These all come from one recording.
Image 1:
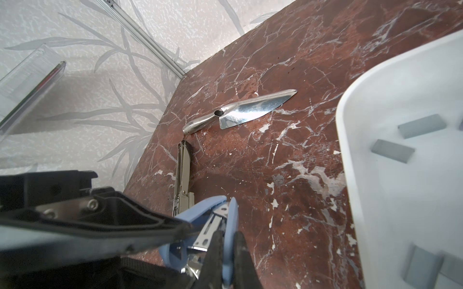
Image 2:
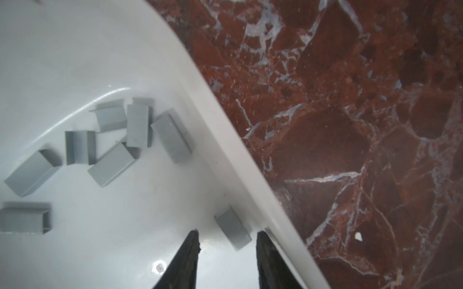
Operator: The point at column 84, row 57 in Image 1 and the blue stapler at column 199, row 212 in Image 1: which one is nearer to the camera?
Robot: The blue stapler at column 199, row 212 in Image 1
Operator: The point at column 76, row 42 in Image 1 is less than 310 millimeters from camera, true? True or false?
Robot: False
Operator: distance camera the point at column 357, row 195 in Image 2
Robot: 122 millimeters
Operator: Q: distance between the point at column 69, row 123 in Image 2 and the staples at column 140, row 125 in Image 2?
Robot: 43 millimeters
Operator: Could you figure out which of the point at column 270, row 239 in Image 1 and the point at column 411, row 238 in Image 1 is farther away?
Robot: The point at column 270, row 239 in Image 1
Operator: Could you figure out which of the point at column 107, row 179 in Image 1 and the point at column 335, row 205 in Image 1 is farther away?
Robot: The point at column 107, row 179 in Image 1
